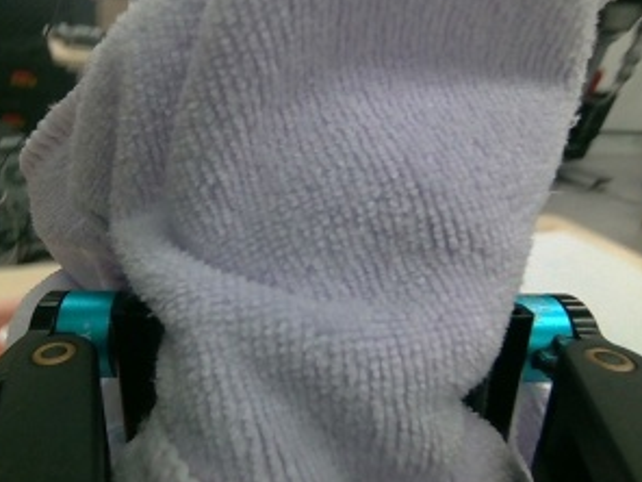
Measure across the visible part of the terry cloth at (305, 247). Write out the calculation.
Actual size ~ 8.9 cm
Endpoints: (48, 247), (530, 247)
Apparent size = 530 - 48 = 482 px
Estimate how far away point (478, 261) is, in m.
0.063
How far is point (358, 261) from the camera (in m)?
0.064
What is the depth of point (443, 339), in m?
0.062
